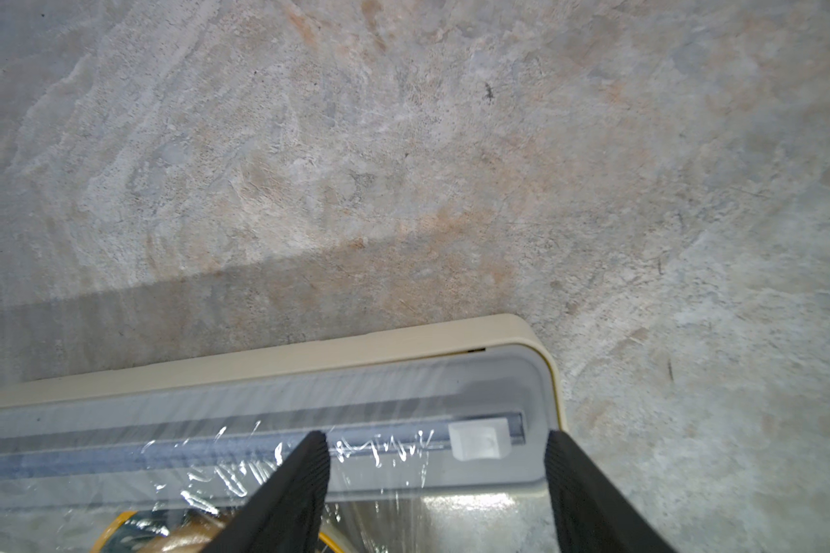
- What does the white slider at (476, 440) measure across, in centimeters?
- About 1.3 centimeters across.
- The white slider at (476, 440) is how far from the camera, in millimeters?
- I'd estimate 114 millimeters.
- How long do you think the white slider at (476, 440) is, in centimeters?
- It's about 2.1 centimeters long.
